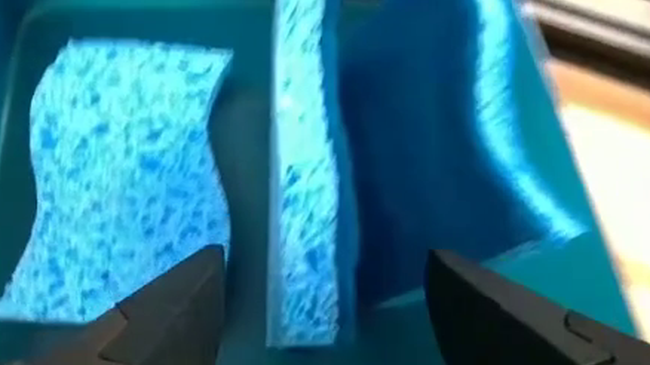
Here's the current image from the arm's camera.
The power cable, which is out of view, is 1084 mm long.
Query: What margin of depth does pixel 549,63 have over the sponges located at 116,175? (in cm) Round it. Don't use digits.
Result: Eight centimetres
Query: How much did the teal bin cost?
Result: Can't tell from the photo
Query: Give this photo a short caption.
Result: Wavy blue pieces in a teal bin
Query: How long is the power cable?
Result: 1084 mm
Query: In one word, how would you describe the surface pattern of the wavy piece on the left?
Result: Speckled
